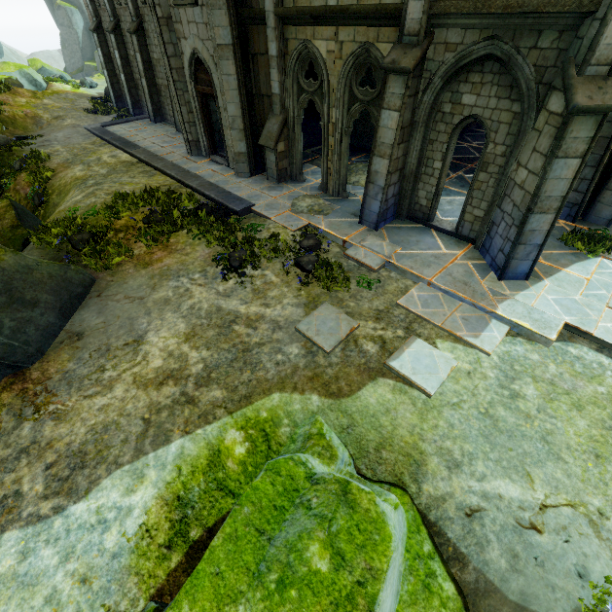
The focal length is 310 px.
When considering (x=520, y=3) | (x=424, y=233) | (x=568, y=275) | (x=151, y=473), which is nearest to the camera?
(x=151, y=473)

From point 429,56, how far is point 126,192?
9.83m

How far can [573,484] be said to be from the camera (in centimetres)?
458

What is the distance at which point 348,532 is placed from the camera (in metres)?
3.36

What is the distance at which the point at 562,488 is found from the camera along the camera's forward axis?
14.9 feet

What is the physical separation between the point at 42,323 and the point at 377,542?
7.78 metres

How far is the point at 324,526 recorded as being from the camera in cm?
333

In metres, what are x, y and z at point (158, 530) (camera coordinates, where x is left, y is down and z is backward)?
(2.11, 3.21, -4.43)

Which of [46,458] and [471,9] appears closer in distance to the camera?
[46,458]

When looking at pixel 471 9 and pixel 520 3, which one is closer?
pixel 520 3

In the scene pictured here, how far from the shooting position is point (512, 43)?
6.01m

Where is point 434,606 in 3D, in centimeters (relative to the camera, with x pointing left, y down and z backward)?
(-163, 381, -392)

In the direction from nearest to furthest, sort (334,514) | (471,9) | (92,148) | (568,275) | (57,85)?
(334,514), (471,9), (568,275), (92,148), (57,85)

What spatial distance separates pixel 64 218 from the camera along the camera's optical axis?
974 cm

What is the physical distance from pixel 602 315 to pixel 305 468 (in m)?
7.14

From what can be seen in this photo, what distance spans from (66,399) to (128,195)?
7.53 meters

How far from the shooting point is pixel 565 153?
5.88 meters

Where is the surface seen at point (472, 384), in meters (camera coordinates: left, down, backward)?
(-3.07, 1.46, -5.73)

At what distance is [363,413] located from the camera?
214 inches

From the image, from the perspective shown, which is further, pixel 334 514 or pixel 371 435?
pixel 371 435

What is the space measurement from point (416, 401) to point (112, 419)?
5.47 m

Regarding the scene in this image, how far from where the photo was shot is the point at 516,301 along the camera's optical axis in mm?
7034

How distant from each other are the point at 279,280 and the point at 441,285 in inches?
159
